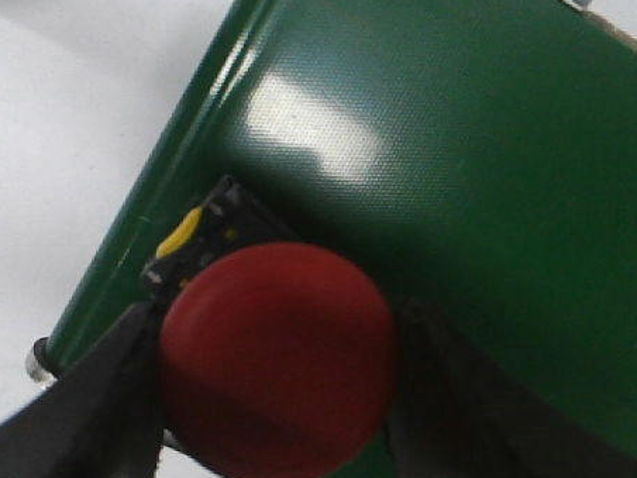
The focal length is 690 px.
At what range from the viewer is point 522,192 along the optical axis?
7.44 inches

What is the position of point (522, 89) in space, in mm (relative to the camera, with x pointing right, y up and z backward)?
(53, 39, -182)

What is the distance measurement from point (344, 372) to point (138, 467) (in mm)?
35

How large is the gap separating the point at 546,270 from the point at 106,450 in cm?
14.2

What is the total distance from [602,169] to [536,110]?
0.083ft

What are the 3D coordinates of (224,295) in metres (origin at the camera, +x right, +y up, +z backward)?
(-0.015, -0.009, -0.113)

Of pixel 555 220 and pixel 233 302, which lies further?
pixel 555 220

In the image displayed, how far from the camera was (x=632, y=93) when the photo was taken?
0.187 metres

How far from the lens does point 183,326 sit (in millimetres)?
113

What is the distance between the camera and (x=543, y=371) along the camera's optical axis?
0.203 metres

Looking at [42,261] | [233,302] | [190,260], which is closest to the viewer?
[233,302]

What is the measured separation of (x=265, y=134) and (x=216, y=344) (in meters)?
0.077

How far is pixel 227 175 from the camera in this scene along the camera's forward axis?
176 millimetres

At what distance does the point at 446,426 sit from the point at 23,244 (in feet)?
0.617

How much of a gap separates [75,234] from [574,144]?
16.6 cm

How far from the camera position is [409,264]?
0.189 meters

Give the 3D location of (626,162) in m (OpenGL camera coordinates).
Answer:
(0.083, 0.021, -0.191)

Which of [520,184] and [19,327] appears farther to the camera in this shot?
[19,327]

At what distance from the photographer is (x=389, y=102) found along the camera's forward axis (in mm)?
178

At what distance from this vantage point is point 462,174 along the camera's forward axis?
18.6cm

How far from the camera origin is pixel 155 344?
0.381 ft

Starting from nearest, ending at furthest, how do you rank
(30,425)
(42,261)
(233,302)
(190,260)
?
1. (30,425)
2. (233,302)
3. (190,260)
4. (42,261)

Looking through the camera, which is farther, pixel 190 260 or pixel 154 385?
pixel 190 260
